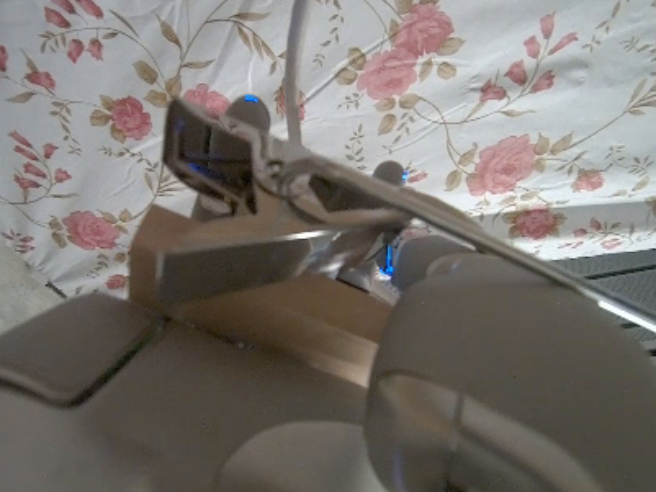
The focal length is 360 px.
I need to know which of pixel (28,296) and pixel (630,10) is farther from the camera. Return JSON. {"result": "pixel (28,296)"}
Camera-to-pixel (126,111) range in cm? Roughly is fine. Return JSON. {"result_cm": 38}
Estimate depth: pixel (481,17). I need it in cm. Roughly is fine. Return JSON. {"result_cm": 37}
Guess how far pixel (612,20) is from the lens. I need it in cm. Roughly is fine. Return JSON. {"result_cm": 40}
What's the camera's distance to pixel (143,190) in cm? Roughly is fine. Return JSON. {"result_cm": 44}
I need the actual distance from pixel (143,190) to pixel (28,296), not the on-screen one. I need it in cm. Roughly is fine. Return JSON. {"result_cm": 45}
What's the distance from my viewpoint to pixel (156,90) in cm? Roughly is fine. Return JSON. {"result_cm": 37}
